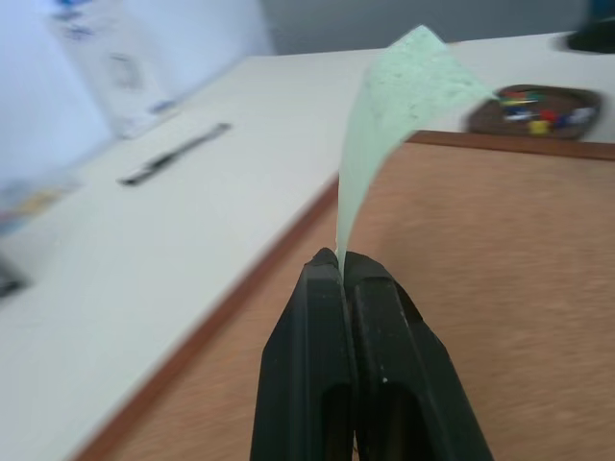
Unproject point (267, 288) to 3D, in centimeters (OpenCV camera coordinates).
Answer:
(-2.5, 3.5, 23.6)

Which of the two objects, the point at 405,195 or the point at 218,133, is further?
the point at 218,133

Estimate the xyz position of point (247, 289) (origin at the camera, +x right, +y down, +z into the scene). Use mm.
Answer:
(-37, 36, 238)

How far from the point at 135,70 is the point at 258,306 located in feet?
1.563

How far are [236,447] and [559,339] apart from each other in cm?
15.1

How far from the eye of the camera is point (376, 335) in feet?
0.205

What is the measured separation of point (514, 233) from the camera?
218 millimetres

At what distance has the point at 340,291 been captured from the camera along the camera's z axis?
7.2 cm

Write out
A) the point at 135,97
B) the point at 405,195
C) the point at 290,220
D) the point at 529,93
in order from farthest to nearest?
the point at 135,97
the point at 529,93
the point at 290,220
the point at 405,195

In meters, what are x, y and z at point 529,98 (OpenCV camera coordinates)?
(0.194, -0.118, 0.326)

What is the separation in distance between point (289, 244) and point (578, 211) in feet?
0.579

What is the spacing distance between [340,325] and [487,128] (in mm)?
302

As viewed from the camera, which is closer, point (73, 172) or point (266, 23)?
point (73, 172)

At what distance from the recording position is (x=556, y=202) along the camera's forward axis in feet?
0.748

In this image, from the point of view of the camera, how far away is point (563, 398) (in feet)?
0.484

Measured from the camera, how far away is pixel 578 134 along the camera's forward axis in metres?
0.274

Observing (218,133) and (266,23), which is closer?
(218,133)

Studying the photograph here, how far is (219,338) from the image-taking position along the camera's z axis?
21.6 centimetres

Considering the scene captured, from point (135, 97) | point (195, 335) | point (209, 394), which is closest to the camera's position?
point (209, 394)

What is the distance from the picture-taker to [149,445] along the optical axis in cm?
17.9

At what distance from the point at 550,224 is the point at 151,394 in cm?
24.1

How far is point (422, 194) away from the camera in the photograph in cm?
26.7

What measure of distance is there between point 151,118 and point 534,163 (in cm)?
53.1
